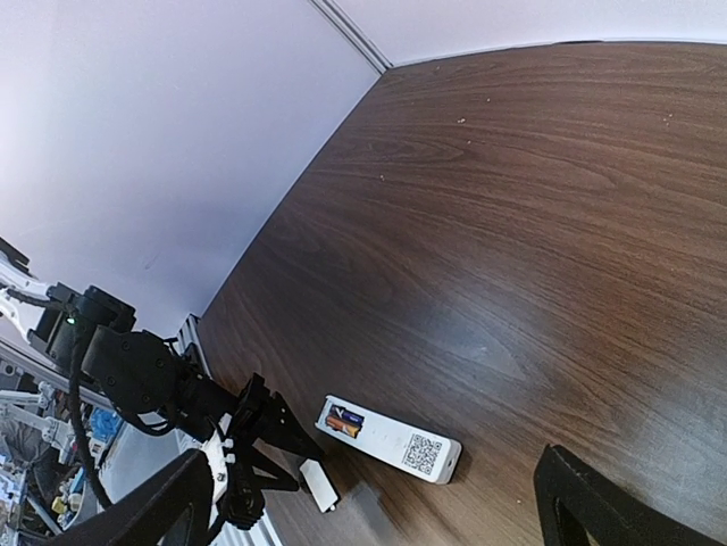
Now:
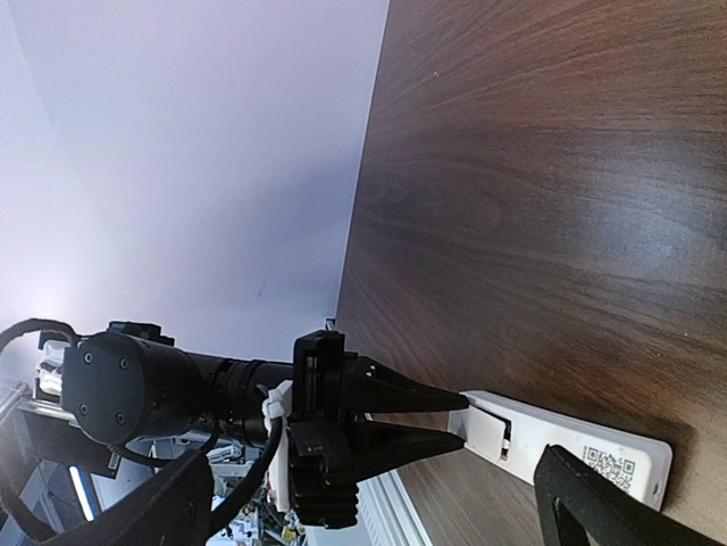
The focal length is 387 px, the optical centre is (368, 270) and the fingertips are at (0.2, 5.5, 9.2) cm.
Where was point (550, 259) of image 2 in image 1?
[415, 333]
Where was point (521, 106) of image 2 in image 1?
[434, 237]
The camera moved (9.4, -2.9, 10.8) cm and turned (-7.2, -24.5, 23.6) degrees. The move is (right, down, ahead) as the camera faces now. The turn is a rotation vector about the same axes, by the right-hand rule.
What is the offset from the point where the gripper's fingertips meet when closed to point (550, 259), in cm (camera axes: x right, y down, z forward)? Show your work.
In image 1: (415, 333)
Lens distortion: too large to triangulate
Depth ≈ 20.2 cm
Right of the camera ≈ 10.3 cm
Down from the camera ≈ -0.6 cm
From the fingertips = (right, down, depth) − fingertips = (10.3, -0.6, 20.2) − (0.2, 5.5, 9.2) = (10.1, -6.1, 11.0) cm
Between the fingers? no
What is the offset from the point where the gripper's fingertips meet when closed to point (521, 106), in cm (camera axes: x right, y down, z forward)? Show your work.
In image 1: (434, 237)
Lens distortion: too large to triangulate
Depth ≈ 23.3 cm
Right of the camera ≈ 10.4 cm
Down from the camera ≈ -11.2 cm
From the fingertips = (right, down, depth) − fingertips = (10.4, -11.2, 23.3) − (0.2, 5.5, 9.2) = (10.2, -16.7, 14.1) cm
Between the fingers? no
